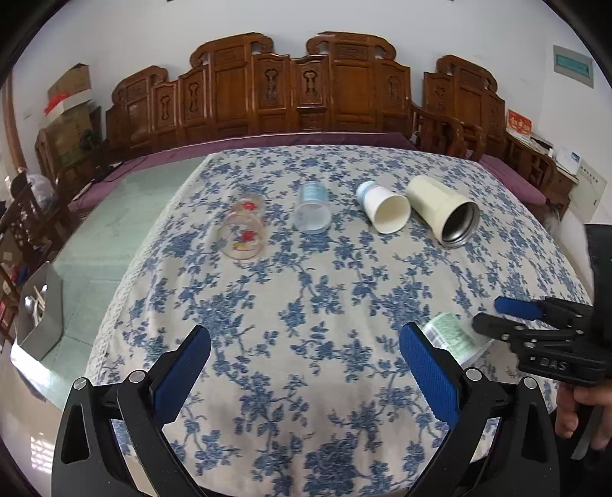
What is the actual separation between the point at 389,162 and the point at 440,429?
62.9 cm

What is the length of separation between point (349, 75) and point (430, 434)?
149.8 centimetres

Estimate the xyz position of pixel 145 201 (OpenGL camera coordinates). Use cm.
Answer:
(-42.0, 15.3, -49.9)

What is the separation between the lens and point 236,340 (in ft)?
0.811

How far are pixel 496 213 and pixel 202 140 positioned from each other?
148.7cm

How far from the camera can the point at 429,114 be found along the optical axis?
2.806 feet

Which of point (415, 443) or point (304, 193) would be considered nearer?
point (415, 443)

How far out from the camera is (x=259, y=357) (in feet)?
0.761

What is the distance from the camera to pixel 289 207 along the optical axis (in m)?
0.430

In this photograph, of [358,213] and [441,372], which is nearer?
[441,372]

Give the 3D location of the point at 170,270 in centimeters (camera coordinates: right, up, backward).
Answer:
(-21.1, -1.6, -32.2)

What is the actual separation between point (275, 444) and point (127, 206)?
2.098ft

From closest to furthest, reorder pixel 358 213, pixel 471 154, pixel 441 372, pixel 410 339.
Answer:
pixel 441 372 < pixel 410 339 < pixel 358 213 < pixel 471 154

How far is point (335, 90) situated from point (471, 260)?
1.224 metres

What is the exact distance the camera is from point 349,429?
177 millimetres

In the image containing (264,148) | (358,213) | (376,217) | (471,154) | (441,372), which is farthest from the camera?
(471,154)

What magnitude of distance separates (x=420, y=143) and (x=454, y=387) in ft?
4.169

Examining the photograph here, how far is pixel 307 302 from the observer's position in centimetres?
28.4

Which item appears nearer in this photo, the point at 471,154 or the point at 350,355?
the point at 350,355

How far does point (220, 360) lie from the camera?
0.751 ft

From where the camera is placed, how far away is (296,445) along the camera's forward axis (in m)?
0.167

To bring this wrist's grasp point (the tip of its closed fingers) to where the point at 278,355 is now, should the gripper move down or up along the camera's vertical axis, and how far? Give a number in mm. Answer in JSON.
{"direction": "down", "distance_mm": 67}

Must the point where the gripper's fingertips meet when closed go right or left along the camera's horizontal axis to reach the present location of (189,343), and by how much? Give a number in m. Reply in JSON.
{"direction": "left", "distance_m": 0.052}

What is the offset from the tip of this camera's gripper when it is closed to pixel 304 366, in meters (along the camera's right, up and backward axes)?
(-0.001, -0.076, -0.095)

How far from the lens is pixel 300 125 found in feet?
3.896

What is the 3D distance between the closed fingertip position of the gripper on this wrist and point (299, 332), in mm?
133

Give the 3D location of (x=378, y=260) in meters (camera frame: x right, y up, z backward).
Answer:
(0.106, -0.001, -0.331)
